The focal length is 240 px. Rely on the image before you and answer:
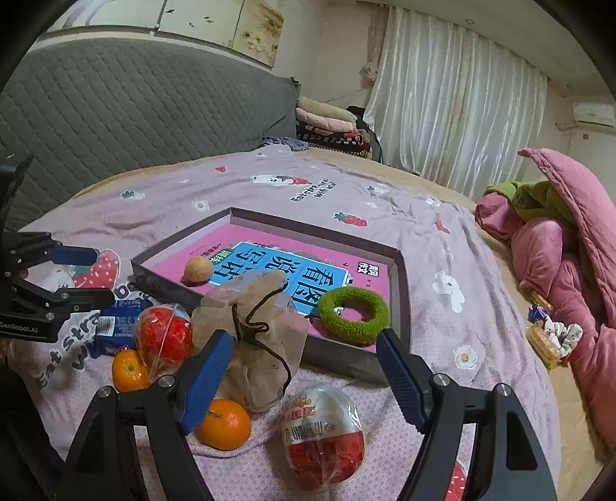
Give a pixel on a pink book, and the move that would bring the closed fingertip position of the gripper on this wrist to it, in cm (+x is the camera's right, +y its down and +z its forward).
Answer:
[347,266], offset (5.9, -4.1, 21.0)

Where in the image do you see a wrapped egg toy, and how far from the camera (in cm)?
(323,439), 10.5 cm

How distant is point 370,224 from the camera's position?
50.9 cm

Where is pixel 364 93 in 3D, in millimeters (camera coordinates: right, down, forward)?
(675, -2044, 2123)

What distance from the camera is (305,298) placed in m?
0.263

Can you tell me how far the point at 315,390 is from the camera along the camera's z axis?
0.450ft

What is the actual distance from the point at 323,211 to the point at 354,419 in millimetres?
460

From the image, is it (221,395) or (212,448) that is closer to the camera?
(212,448)

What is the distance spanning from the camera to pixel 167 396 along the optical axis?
6.1cm

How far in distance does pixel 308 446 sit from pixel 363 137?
221.1 centimetres

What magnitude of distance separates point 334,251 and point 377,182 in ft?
1.930

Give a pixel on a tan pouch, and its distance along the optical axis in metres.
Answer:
[258,339], 0.145 metres

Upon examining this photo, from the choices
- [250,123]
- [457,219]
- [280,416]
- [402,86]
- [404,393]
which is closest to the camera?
[404,393]

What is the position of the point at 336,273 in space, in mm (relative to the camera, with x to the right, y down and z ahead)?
(41, 4, 320)

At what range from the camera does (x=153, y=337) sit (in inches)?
5.29

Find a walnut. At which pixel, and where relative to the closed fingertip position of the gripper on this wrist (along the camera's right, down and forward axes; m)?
[198,269], offset (-0.118, -0.037, 0.111)

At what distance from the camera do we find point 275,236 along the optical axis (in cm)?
38.6

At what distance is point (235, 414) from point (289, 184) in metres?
0.602

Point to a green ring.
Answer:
(354, 316)

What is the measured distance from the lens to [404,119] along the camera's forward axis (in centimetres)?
208.8

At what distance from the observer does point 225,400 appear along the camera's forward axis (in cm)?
14.1

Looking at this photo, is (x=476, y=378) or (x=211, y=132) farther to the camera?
(x=211, y=132)

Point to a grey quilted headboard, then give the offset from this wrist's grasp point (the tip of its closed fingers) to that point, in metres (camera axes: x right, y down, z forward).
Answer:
(135, 112), offset (-0.595, -0.585, 0.391)
